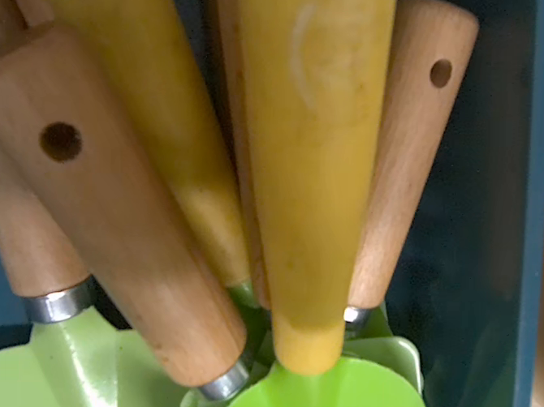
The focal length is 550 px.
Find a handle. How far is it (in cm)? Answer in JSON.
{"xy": [45, 100], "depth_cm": 9.3}
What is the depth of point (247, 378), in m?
0.142
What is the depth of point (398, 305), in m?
0.189
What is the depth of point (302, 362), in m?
0.126
